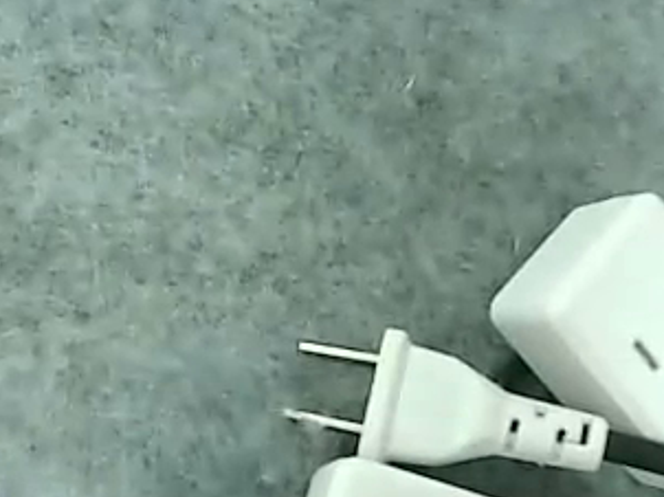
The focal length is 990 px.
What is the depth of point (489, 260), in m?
0.191
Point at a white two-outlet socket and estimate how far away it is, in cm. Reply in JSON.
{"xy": [621, 311], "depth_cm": 16.3}
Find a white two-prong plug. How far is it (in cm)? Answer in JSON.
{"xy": [434, 414], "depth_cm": 16.6}
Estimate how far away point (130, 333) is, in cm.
18.0
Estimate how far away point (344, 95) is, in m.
0.194
